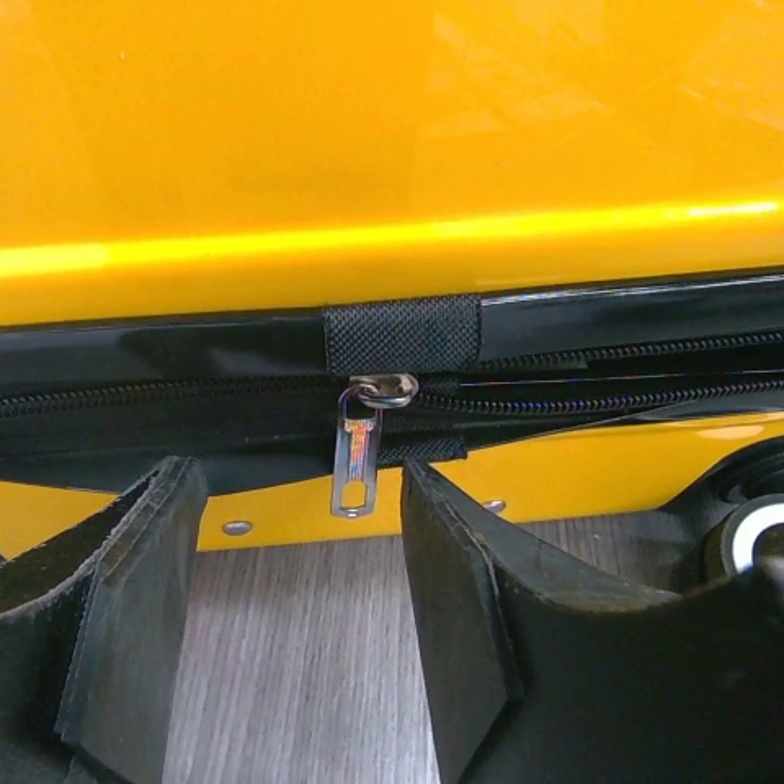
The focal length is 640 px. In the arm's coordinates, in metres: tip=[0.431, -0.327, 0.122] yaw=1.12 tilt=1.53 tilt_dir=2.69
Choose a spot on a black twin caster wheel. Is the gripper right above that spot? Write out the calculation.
Black twin caster wheel: at (781, 518)
Spot straight below the gripper: (299, 474)
Offset right in the image ~ 0.163 m
Offset up in the image ~ 0.020 m (measured in the arm's xy plane; from this camera angle, the point appears below the landing spot)
Image right, in the arm's axes = (cos(yaw), sin(yaw)) = (cos(1.12), sin(1.12)) = (0.436, 0.900)
Image up, in the arm's axes = (-sin(yaw), cos(yaw)) = (-0.900, 0.436)
Move = offset right * image right + offset up * image up = 0.163 * (0.436, 0.900) + 0.020 * (-0.900, 0.436) = (0.053, 0.155) m
New position = tip + move = (0.431, -0.327) + (0.053, 0.155) = (0.484, -0.172) m
Length of the move = sqrt(0.053**2 + 0.155**2) = 0.164 m
Lined up (within 0.02 m)? 0.164 >= 0.02, so no
